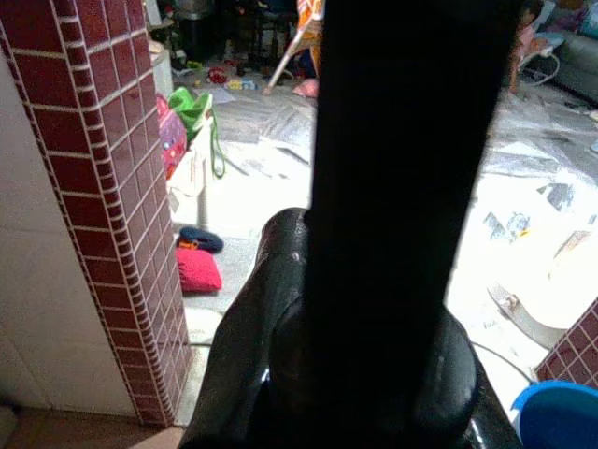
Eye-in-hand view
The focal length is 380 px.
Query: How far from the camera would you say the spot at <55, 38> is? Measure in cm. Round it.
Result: 34 cm
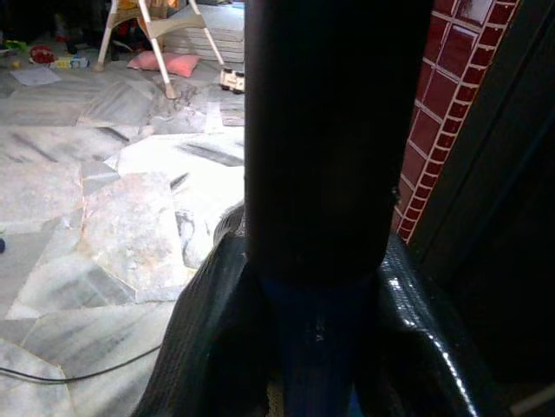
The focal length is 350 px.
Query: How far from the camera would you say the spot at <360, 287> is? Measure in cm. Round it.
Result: 6 cm
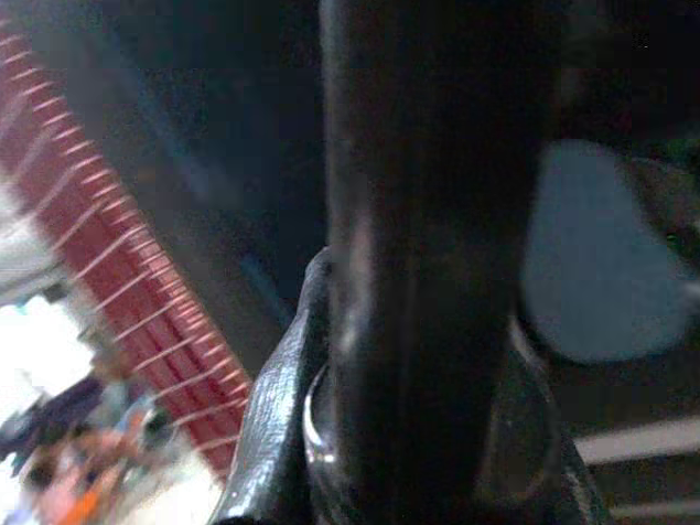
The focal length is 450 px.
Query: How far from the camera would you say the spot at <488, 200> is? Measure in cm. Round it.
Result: 6 cm
